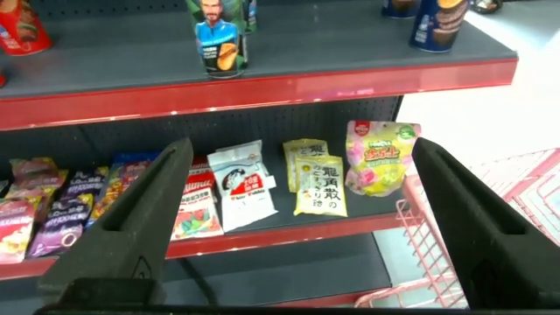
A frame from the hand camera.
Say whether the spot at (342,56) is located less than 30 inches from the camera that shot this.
yes
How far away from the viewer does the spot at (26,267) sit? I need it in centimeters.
Around 67 centimeters.
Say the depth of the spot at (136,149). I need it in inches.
33 inches.
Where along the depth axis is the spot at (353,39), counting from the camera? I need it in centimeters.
That's 48 centimeters.
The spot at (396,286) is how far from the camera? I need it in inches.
The depth is 40 inches.
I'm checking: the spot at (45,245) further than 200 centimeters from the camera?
no
